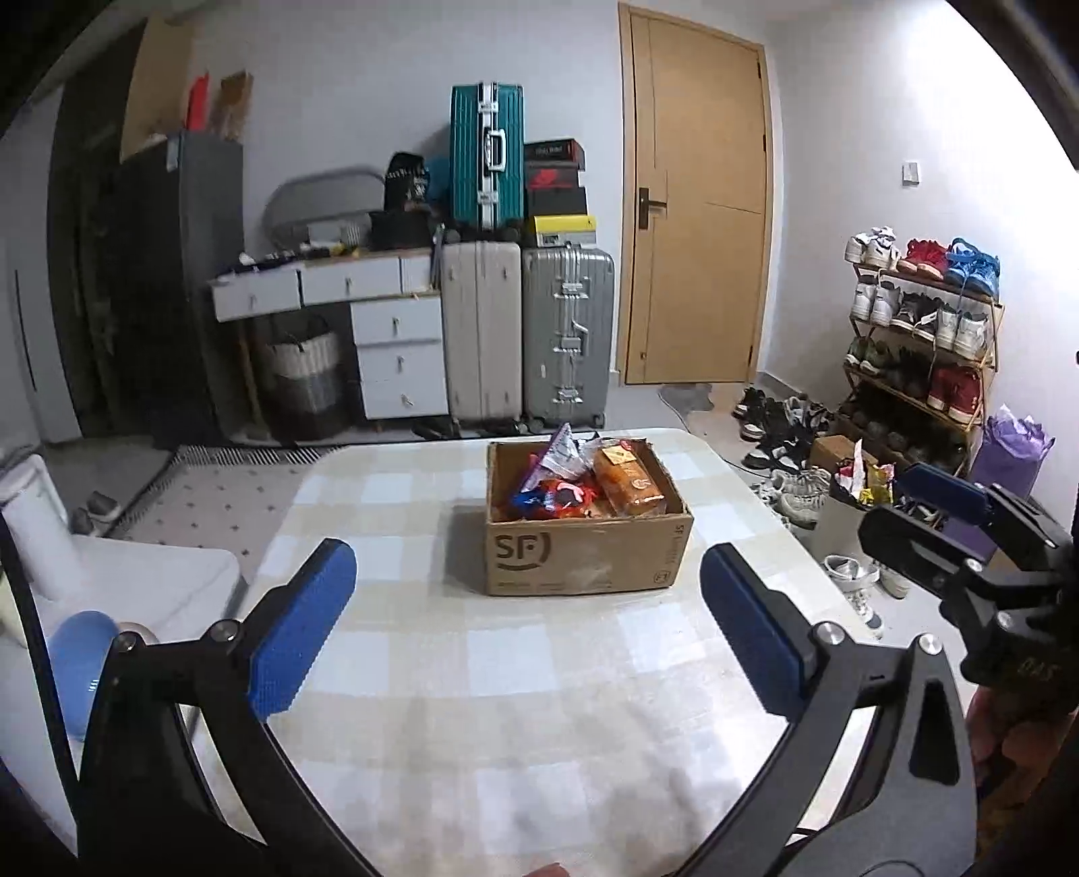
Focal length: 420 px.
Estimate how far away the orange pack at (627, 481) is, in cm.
47.0
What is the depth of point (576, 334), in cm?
160.6
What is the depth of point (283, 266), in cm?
133.5
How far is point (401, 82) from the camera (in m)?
1.417
